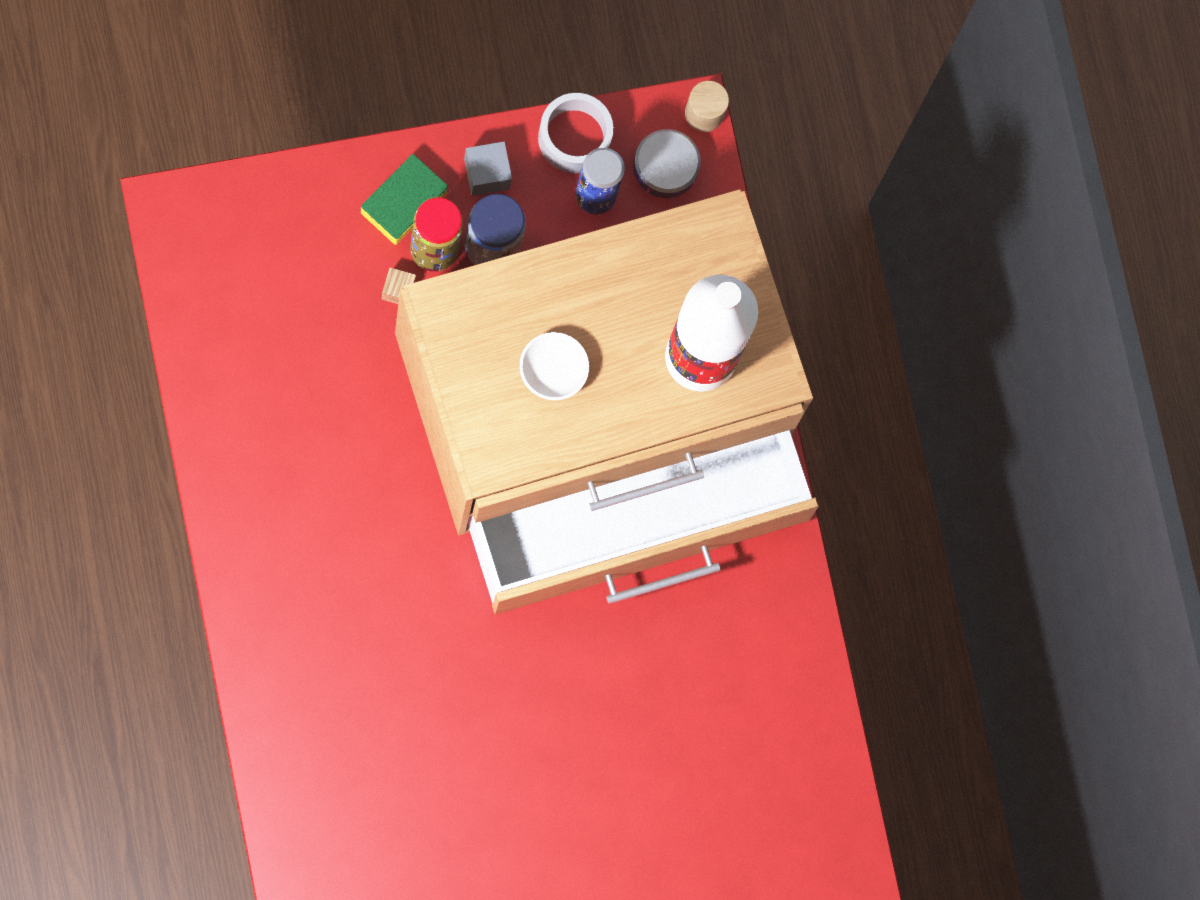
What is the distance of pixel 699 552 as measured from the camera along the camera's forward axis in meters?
5.217

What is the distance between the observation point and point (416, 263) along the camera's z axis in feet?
17.325

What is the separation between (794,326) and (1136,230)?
0.553m

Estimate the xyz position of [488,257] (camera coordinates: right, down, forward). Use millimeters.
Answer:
(-141, -244, 5221)

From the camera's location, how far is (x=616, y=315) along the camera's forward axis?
505.9 centimetres

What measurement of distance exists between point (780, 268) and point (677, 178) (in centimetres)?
97.6

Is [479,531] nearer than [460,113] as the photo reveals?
Yes

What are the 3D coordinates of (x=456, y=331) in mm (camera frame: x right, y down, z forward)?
(-175, -145, 5040)

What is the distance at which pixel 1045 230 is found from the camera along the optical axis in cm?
517.2

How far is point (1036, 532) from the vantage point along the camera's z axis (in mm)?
5542

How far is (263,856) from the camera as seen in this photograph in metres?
5.115

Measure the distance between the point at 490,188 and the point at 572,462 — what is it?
0.459m

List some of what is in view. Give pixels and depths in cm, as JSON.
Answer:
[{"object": "cylinder", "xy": [706, 106], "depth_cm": 529.6}, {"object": "can", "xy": [599, 181], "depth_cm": 519.0}]

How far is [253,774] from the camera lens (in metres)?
5.136

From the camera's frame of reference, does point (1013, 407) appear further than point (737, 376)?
Yes

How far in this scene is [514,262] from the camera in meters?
5.063

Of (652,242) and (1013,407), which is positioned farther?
(1013,407)

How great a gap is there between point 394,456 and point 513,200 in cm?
36.0
